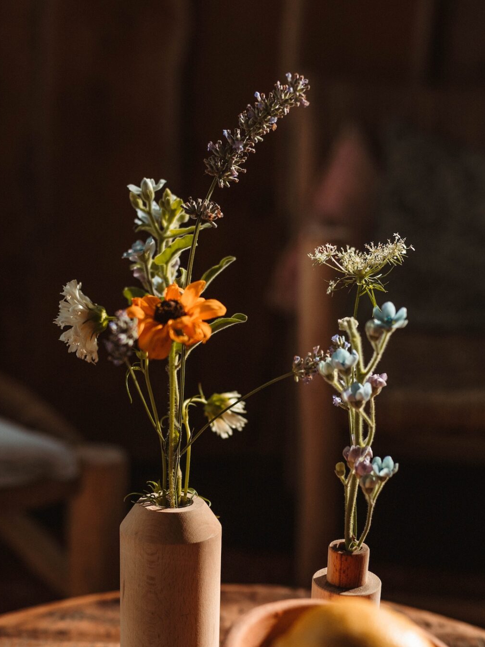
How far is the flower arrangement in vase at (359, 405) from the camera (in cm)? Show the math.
Edge pixels: (359, 250), (331, 596)
True span ≈ 24.1 cm
Span in the image = √((359 - 331)² + (596 - 250)²) = 347 px
Focal length ≈ 870 px
Distance from the camera = focal length · true span / span in the image = 870 · 24.1 / 347 = 60.4 cm
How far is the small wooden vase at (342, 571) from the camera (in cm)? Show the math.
Edge pixels: (311, 583), (381, 583)
True span ≈ 5.1 cm
Span in the image = 381 - 311 = 70 px
Distance from the camera = focal length · true span / span in the image = 870 · 5.1 / 70 = 63.4 cm
